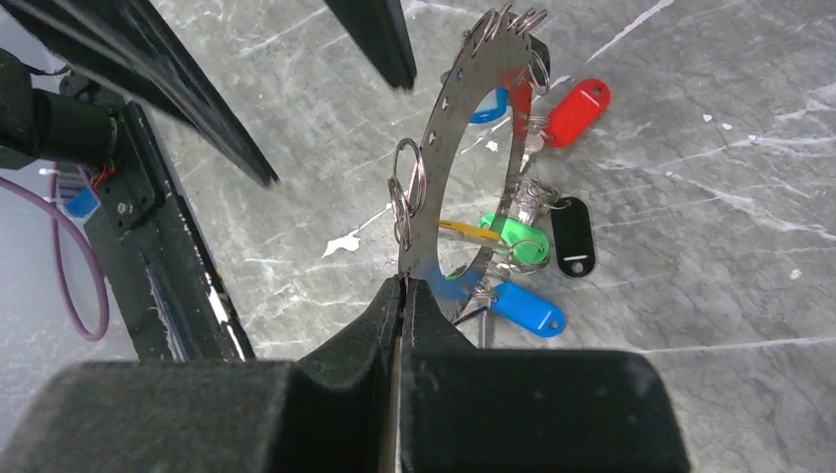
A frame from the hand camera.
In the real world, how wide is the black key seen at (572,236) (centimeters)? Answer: About 2.2 cm
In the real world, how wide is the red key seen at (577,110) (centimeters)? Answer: About 2.2 cm
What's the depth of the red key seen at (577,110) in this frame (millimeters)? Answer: About 247 mm
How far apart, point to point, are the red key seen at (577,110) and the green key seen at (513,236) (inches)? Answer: About 3.3 in
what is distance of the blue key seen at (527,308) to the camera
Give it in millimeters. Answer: About 256 mm
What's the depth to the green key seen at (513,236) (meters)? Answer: About 0.267 m
